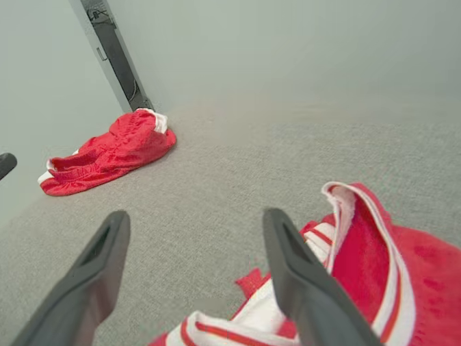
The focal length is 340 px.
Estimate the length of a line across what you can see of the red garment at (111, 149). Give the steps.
True size ~ 21.8 cm
Endpoints: (39, 184), (167, 124)
Size in pixels = sqrt((167 - 39)**2 + (184 - 124)**2) = 141 px
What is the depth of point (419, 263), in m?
0.17
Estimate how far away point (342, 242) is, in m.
0.20
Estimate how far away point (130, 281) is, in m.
0.28
